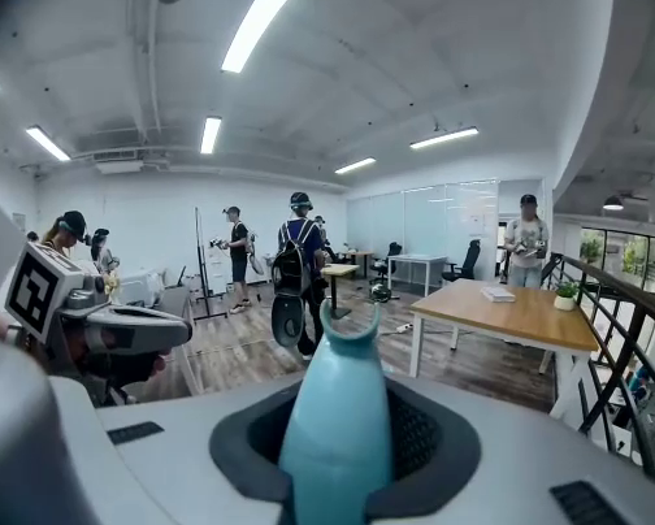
What distance is point [228, 280] from the camera at?
Options: 4.48 metres | 7.75 metres | 23.17 metres | 13.39 metres
4.48 metres
Measure point [400, 112] to point [325, 116], straight line.
Options: 4.20 metres | 0.95 metres | 1.56 metres | 2.56 metres
1.56 metres
Farther one, point [404, 237] or point [325, 116]?
Options: point [404, 237] | point [325, 116]
point [404, 237]
Guess how far point [400, 112] is from the lens.
Options: 3.34 metres | 7.79 metres | 11.91 metres | 5.10 metres
3.34 metres
